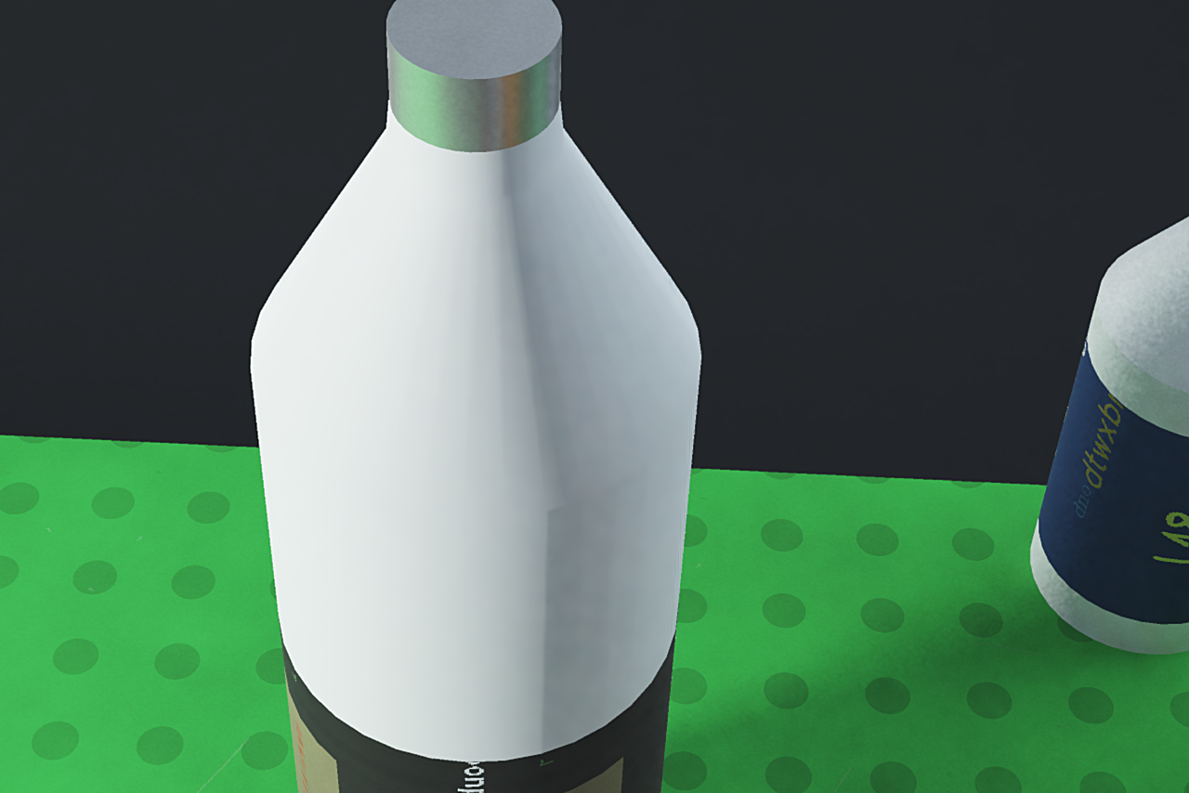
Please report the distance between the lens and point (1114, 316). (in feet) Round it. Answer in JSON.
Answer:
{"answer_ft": 2}
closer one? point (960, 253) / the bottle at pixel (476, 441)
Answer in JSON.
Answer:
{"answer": "bottle at pixel (476, 441)"}
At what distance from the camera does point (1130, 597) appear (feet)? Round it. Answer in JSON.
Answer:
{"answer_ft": 2}
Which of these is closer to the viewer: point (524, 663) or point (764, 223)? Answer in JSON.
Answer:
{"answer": "point (524, 663)"}
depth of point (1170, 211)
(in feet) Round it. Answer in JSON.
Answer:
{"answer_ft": 6}
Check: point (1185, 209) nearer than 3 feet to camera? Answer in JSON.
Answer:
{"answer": false}
